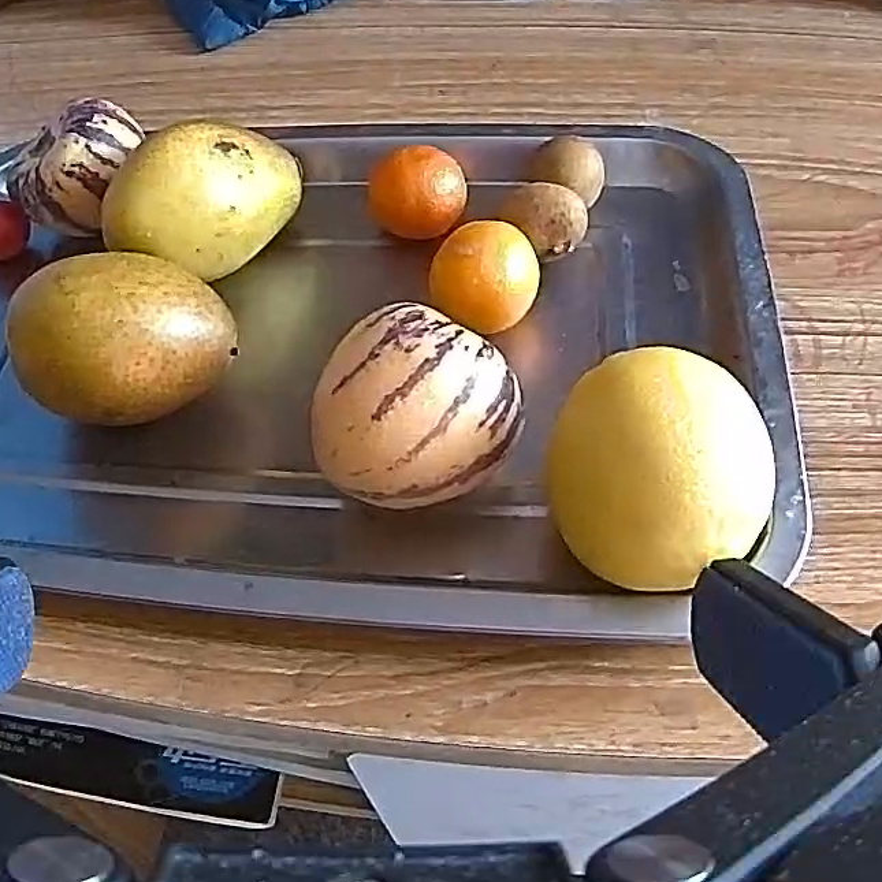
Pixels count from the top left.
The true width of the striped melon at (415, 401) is five centimetres.
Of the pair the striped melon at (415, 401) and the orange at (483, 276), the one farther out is the orange.
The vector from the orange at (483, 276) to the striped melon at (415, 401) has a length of seven centimetres.
